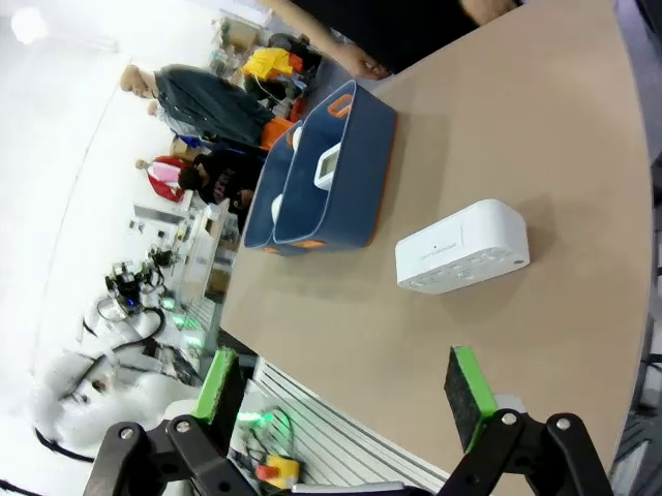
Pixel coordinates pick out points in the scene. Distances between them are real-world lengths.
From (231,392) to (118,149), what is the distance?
567.7cm

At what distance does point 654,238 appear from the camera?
0.229 meters

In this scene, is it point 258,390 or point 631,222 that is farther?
point 258,390

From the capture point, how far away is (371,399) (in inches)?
18.65

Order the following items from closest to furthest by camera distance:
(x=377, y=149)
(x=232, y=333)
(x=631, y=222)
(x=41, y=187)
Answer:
(x=631, y=222) < (x=377, y=149) < (x=232, y=333) < (x=41, y=187)

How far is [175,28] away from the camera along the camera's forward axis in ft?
14.035

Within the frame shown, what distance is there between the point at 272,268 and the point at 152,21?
5.105 metres

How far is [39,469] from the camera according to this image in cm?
269.4

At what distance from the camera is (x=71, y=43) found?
4019mm

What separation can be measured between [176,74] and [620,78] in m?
2.346

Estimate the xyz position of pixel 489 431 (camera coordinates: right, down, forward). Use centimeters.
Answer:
(4.7, 5.3, 9.7)

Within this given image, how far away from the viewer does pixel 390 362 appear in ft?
1.527

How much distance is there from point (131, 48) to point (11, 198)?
2.790 meters

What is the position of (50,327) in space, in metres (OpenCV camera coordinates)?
(-4.039, 1.029, 4.244)

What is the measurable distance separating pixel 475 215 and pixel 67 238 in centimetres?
556.1

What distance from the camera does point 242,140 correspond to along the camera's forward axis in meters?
2.339

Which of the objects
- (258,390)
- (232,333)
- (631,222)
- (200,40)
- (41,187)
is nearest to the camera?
(631,222)

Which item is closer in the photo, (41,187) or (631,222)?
(631,222)

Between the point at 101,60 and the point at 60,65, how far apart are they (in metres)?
0.676

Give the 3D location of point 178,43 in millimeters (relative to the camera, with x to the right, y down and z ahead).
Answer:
(-2226, -3075, 4533)

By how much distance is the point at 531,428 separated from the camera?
101 millimetres

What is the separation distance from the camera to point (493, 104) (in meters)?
0.423

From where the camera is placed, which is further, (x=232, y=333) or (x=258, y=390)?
(x=258, y=390)
